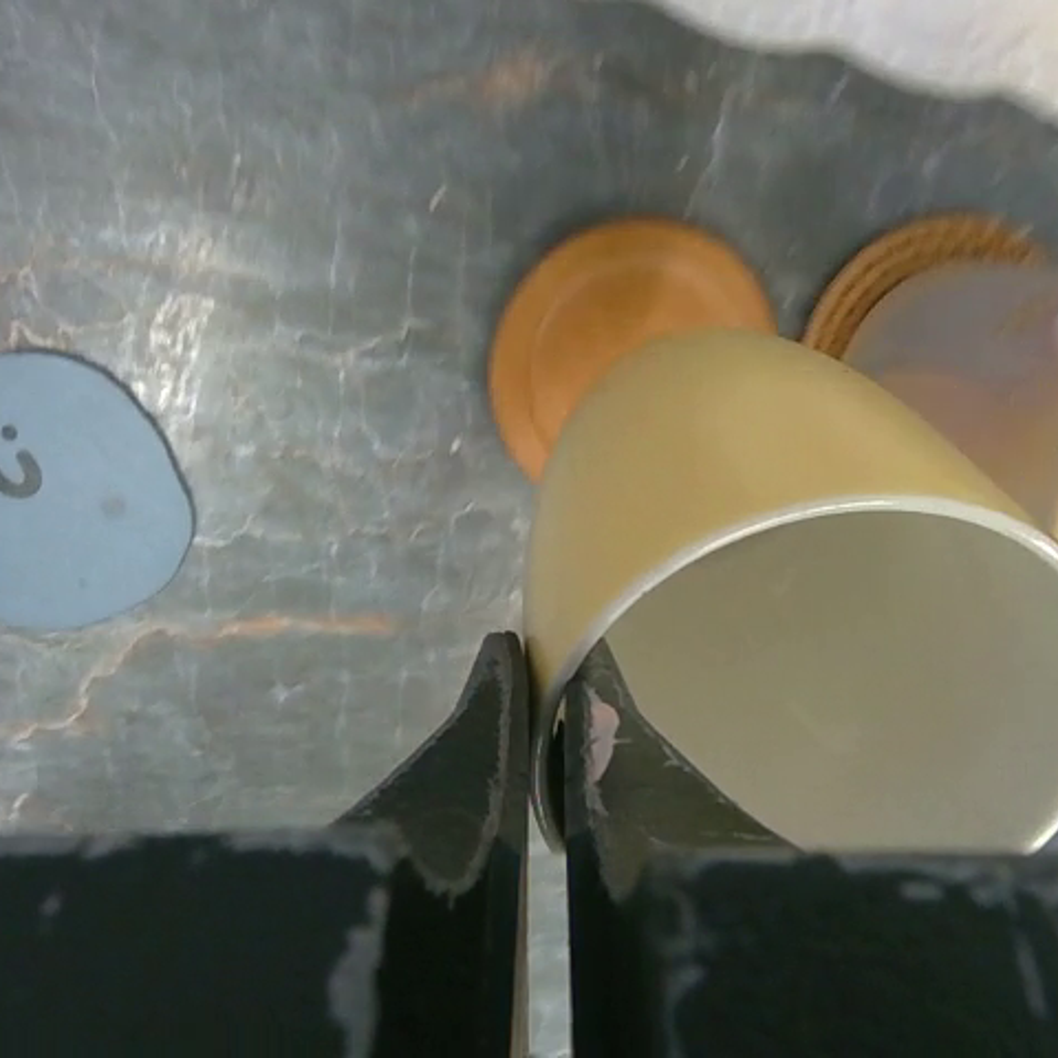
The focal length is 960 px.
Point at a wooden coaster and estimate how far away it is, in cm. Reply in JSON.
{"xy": [642, 281], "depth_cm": 28.1}
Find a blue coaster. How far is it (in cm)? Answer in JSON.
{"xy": [14, 474], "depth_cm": 27.1}
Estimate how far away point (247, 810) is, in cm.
32.4
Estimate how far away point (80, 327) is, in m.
0.26
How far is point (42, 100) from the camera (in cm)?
24.2
